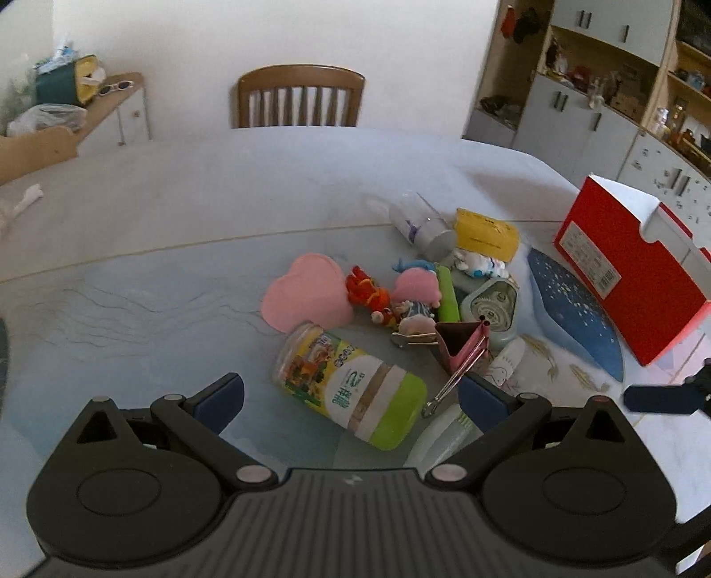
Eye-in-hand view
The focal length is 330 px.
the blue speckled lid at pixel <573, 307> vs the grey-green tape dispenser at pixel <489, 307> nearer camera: grey-green tape dispenser
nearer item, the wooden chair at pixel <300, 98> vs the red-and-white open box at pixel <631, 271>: red-and-white open box
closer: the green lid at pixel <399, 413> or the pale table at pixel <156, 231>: green lid
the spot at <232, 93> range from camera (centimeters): 91.3
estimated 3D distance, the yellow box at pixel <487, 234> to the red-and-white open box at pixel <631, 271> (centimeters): 17.5
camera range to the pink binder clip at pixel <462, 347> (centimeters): 18.2
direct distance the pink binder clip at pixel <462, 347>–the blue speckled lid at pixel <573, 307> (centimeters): 20.6
